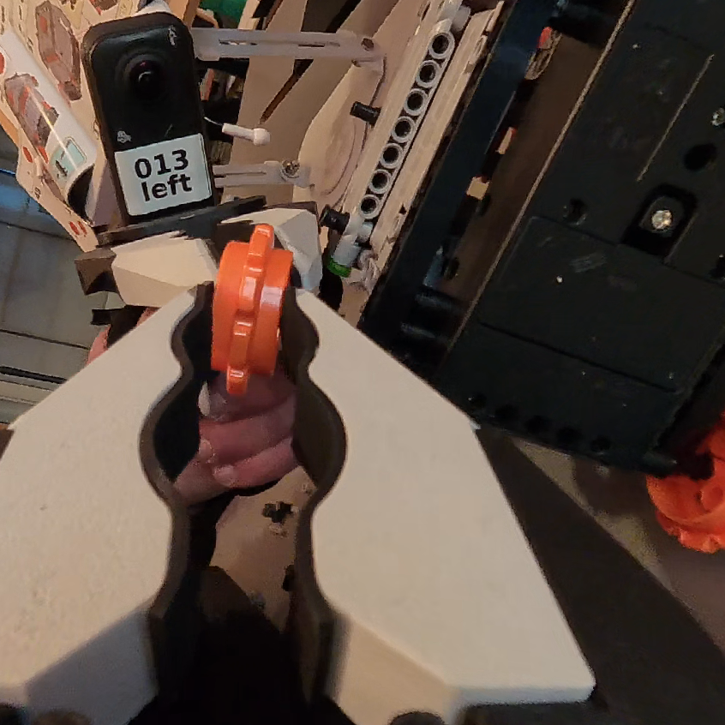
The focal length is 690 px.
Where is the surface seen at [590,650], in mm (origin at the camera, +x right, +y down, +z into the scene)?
(21, 28, 72)

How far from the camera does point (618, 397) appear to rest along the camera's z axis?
166mm

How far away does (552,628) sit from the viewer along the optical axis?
73 millimetres

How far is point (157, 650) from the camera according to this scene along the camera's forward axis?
0.07 metres

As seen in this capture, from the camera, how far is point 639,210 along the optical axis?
0.482 ft

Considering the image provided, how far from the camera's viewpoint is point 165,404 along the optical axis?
0.10 m

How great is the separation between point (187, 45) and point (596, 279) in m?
0.20

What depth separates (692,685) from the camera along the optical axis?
0.07m

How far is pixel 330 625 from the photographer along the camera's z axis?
7.1 centimetres

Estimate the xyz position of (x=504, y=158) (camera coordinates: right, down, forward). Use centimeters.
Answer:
(2.8, -4.4, 15.6)

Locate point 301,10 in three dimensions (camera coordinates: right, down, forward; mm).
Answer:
(-79, -398, 773)

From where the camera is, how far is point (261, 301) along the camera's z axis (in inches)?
5.19

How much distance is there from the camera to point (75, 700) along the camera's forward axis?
0.06 m
